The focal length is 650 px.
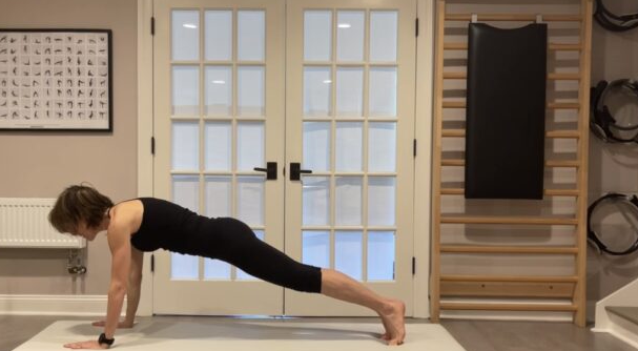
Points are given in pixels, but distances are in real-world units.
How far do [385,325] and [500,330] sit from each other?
3.95ft

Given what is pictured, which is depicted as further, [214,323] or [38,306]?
[38,306]

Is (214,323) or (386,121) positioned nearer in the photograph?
(214,323)

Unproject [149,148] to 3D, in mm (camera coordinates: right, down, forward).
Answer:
(-1080, -171, 4085)

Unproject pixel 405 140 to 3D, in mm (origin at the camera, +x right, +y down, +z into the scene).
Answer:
(547, -223, 4143)

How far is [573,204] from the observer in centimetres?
420

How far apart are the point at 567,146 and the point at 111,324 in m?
2.98

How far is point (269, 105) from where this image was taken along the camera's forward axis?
4097mm

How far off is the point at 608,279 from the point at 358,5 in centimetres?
237

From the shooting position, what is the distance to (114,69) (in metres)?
4.09

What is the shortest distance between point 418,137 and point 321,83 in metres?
0.71

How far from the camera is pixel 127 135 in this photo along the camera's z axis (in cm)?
411

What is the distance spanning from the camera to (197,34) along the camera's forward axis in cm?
411

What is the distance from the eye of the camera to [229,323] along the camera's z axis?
337cm

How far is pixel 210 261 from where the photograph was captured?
4102 millimetres

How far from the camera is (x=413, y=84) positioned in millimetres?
4147

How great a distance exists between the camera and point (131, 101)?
4.10 m

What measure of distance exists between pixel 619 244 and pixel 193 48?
2.99 metres

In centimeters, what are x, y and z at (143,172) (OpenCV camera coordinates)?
(-112, -2, 408)

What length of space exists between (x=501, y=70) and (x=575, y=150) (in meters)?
0.72

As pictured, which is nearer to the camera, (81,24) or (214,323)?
(214,323)
